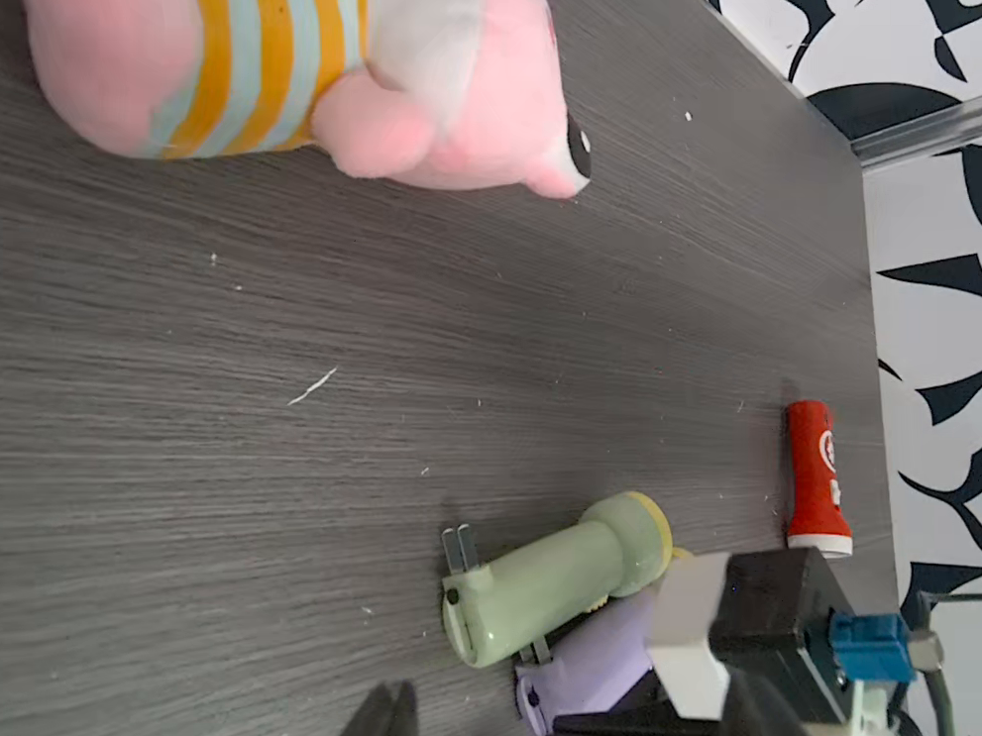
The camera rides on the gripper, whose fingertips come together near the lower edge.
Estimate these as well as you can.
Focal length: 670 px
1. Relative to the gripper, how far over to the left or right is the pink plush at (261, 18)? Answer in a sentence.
The arm's lateral step to align the jaws with the pink plush at (261, 18) is 8.4 centimeters left.
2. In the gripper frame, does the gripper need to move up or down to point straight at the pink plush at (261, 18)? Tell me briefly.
The gripper should go up.
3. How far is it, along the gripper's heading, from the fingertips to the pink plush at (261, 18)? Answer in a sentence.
Projected onto the approach axis, the distance from the fingertips to the pink plush at (261, 18) comes to 14.3 centimeters.
